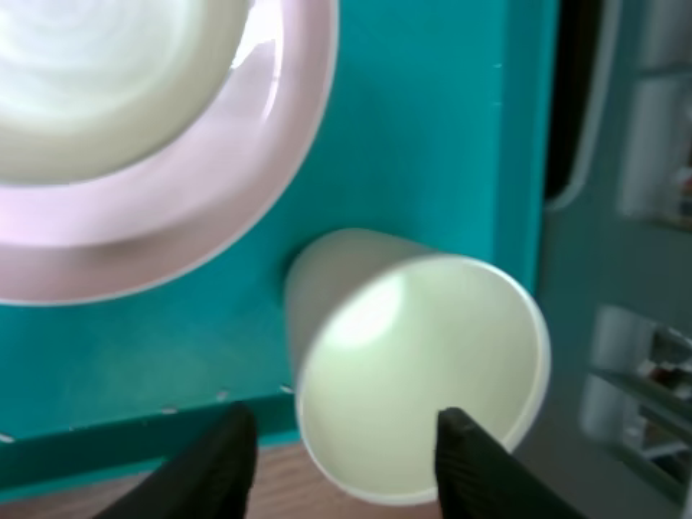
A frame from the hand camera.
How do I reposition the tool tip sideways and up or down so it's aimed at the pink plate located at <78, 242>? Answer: 9.6 cm left / 0.4 cm up
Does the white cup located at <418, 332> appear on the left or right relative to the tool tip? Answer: Right
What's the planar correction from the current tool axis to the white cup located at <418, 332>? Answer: 3.0 cm right / 3.7 cm down
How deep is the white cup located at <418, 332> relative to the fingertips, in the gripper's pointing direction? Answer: About 8.7 cm
